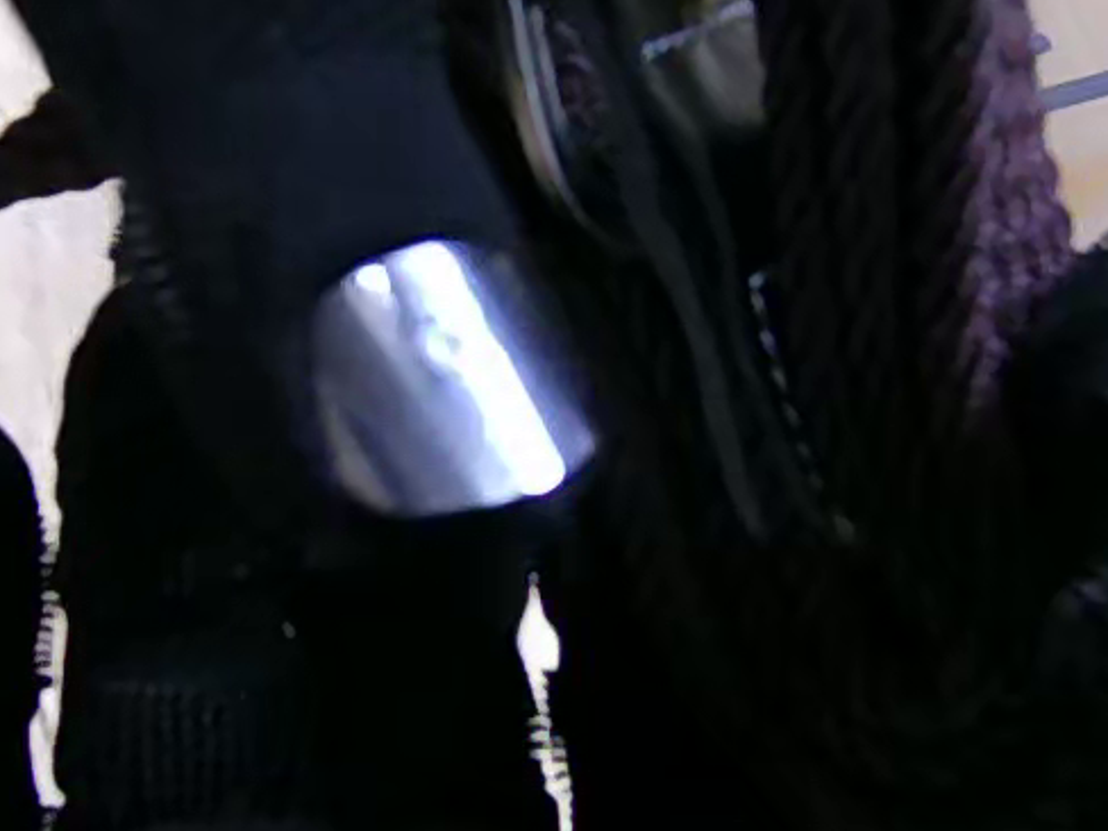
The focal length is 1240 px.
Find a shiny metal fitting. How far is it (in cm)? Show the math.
Location: (455, 425)
Opposite edges: (411, 247), (476, 509)
Span in pixels = √((476 − 411)² + (509 − 247)²) = 270 px
Physical span ≈ 1.4 cm
Distance = focal length × physical span ÷ span in pixels = 1240 × 1.4 ÷ 270 = 6.4 cm
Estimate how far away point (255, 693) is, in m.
0.097
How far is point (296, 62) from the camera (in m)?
0.068
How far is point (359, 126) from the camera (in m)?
0.068
